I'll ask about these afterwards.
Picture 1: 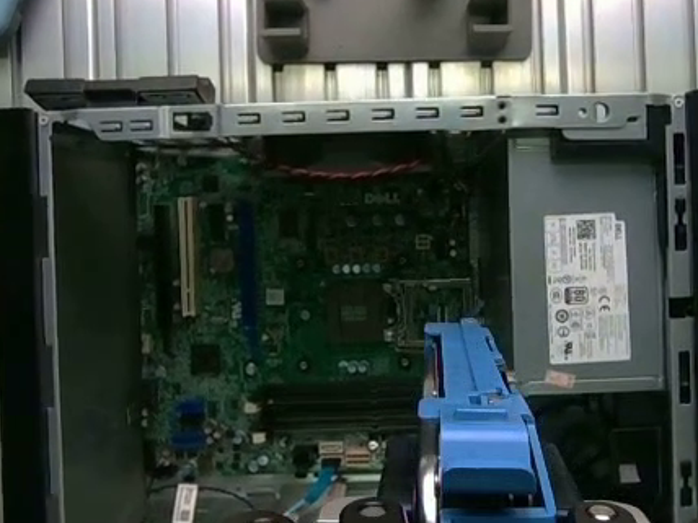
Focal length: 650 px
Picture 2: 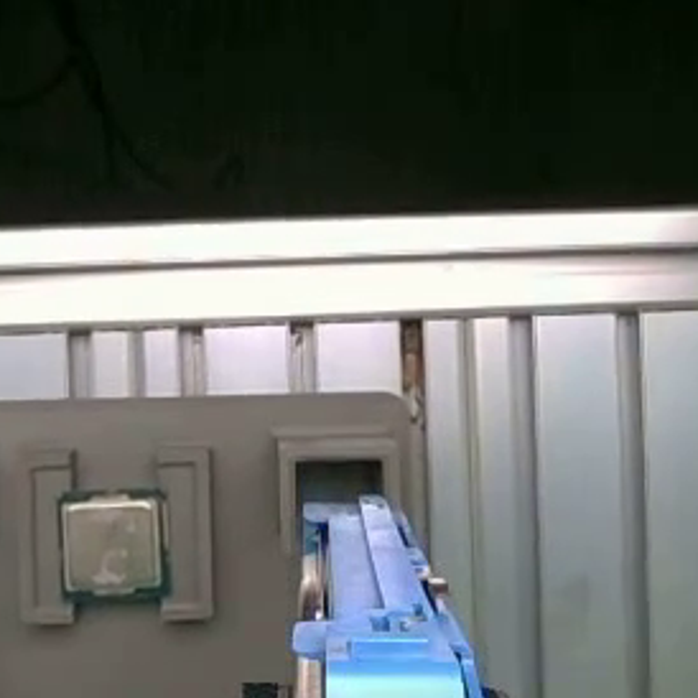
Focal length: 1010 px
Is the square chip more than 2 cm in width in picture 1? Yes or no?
yes
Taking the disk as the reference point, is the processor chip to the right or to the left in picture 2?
left
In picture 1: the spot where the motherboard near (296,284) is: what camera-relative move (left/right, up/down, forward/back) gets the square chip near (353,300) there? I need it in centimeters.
left by 4.2, up by 1.2, back by 0.0
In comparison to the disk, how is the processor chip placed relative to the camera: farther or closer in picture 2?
farther
